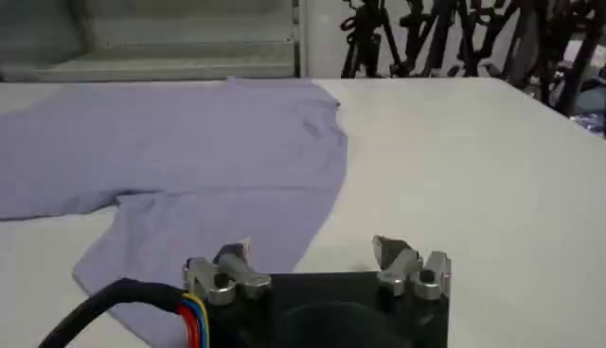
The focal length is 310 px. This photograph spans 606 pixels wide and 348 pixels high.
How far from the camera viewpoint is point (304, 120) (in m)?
0.474

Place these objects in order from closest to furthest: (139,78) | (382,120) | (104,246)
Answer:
(104,246) < (382,120) < (139,78)

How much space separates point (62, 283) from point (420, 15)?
1.148 m

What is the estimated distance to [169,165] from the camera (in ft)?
1.242

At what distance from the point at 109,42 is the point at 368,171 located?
1491mm

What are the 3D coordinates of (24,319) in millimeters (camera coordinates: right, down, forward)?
(-195, 96, 215)

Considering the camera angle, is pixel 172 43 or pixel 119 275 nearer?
pixel 119 275

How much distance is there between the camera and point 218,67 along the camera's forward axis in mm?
1047

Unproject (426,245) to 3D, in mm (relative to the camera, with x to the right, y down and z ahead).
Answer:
(100, 54, 261)

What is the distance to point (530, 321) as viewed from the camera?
203 mm

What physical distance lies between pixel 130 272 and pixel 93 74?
1.117 metres

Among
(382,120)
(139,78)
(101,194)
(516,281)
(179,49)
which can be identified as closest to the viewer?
(516,281)

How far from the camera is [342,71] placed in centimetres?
132.7

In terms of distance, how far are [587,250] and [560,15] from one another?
3.482 ft

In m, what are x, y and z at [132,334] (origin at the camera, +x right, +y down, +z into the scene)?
(-0.114, 0.100, 0.202)

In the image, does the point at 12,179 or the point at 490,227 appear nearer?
the point at 490,227

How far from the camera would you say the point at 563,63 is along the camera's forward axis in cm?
113.9

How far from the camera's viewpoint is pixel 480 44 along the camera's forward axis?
4.109ft

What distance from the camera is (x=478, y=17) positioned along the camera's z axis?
1.173m

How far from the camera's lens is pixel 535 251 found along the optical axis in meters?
0.253

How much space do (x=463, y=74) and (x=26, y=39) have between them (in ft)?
5.224

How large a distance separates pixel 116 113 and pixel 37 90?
11.43 inches

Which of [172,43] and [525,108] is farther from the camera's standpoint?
[172,43]
